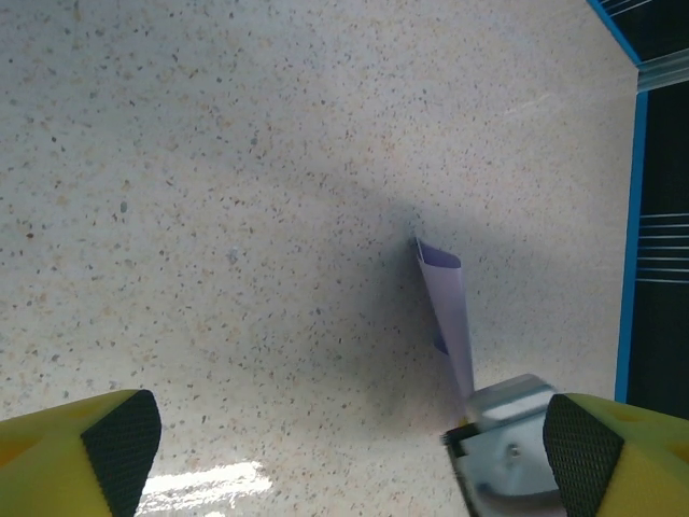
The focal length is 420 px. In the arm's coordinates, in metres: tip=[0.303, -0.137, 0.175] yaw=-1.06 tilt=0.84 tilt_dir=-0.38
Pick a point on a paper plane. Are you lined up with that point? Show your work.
Paper plane: at (450, 312)
Going straight down, the gripper lands at: (146, 326)
Gap right in the image ≈ 0.204 m
Gap up in the image ≈ -0.004 m
Image right, in the arm's axes = (cos(yaw), sin(yaw)) = (cos(-1.06), sin(-1.06)) = (0.489, -0.872)
Image up, in the arm's axes = (-sin(yaw), cos(yaw)) = (0.872, 0.489)
Move = gap right × image right + gap up × image up = 0.204 × (0.489, -0.872) + (-0.004) × (0.872, 0.489) = (0.096, -0.180) m
Goal = tip + move = (0.303, -0.137) + (0.096, -0.180) = (0.399, -0.317) m
Length of the move = √(0.096² + (-0.180)²) = 0.204 m
Lined up (within 0.02 m)? 0.204 ≥ 0.02, so no
